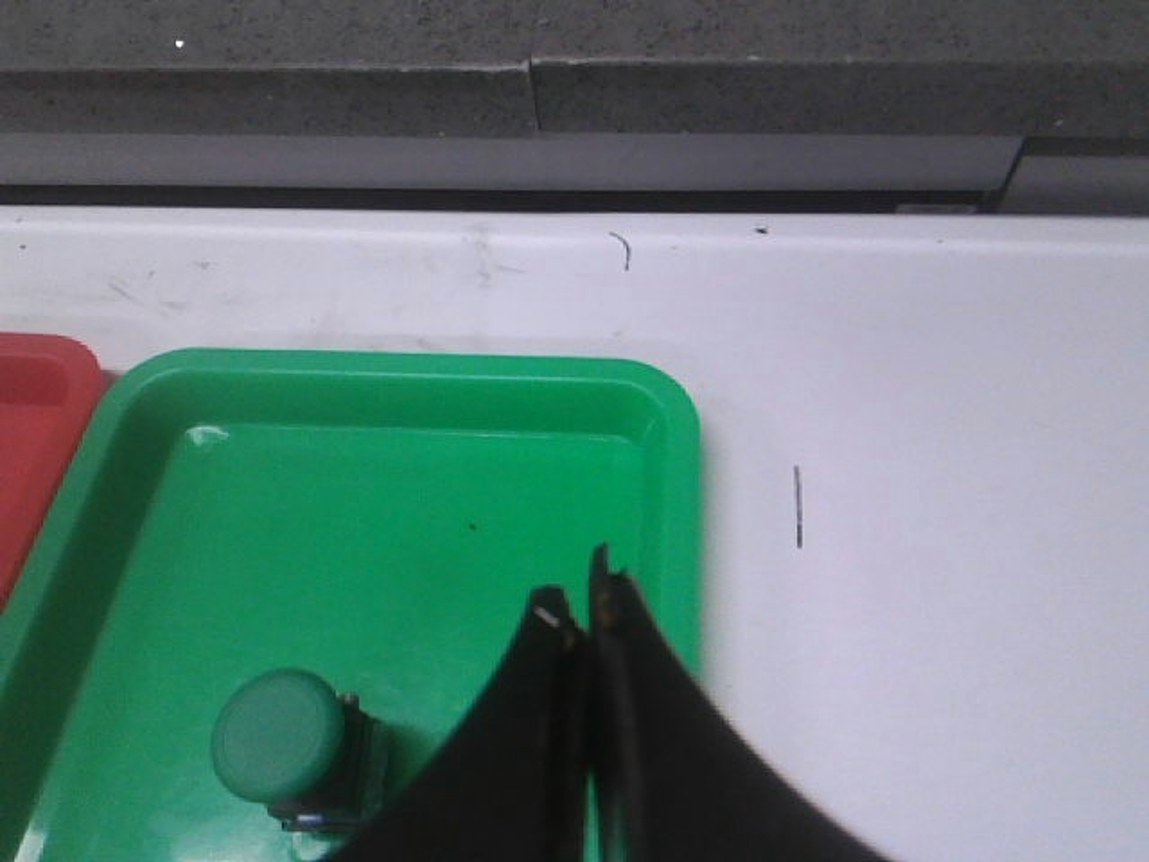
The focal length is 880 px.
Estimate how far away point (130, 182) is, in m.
0.49
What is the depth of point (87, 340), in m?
0.45
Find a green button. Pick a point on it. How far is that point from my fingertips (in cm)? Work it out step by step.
Where the fingertips would meet: pixel (591, 652), depth ≈ 11.7 cm
Green button: pixel (277, 735), depth ≈ 25.2 cm
Forward = object depth - fingertip depth = 25.2 - 11.7 = 13.5 cm
Right of the fingertips ≈ -8.6 cm
Down from the fingertips ≈ 6.0 cm
Distance = √(forward² + right² + down²) = √(13.5² + (-8.6)² + 6.0²) = 17.1 cm
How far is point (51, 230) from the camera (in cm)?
49.2
